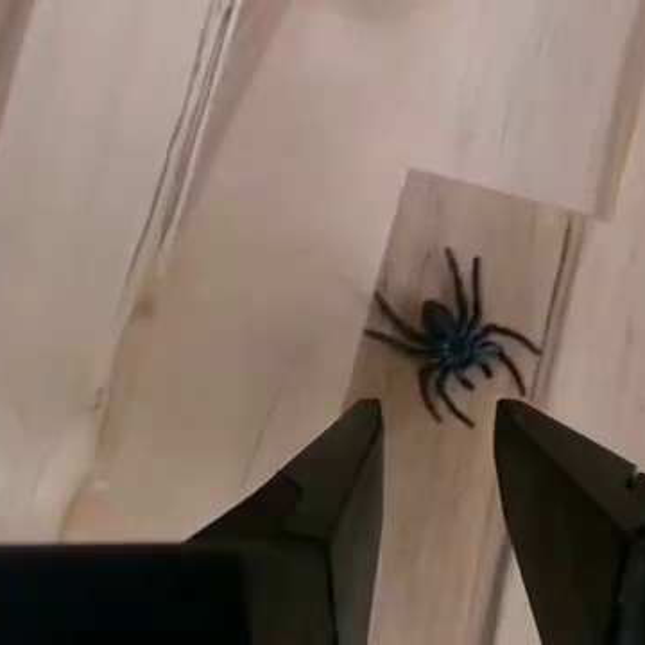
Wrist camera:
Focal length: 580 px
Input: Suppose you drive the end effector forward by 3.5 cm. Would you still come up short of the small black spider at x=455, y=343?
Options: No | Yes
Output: No
